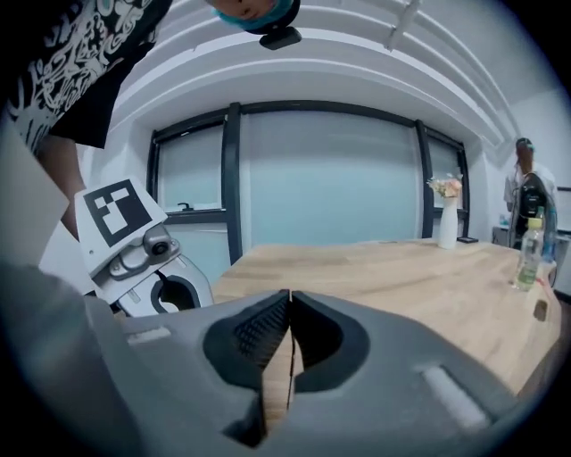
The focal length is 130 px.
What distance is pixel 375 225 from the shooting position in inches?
39.48

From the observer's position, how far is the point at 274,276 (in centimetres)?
34.9

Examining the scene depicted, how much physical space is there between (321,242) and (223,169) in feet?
3.054

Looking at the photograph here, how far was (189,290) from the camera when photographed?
0.384 feet

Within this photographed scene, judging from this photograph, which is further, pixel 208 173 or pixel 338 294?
pixel 208 173

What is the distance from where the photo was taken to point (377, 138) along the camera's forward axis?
91.6 centimetres

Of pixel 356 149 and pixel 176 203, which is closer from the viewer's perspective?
pixel 356 149

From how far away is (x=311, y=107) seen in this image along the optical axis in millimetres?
866

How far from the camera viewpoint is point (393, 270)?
1.063 feet

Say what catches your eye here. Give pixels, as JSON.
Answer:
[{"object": "bottle", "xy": [529, 254]}, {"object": "vase", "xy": [448, 223]}]

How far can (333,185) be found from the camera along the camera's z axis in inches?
38.46

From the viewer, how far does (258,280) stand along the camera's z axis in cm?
32.5

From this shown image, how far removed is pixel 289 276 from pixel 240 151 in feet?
3.369

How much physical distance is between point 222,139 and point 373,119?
1299 millimetres

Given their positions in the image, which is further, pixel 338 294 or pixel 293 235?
pixel 293 235

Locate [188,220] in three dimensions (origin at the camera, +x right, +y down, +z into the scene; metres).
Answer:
(-0.826, -0.048, 0.970)

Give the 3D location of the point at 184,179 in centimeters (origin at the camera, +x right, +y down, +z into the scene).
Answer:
(-93.6, -41.4, 100.3)

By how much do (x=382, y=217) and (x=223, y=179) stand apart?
129.5cm
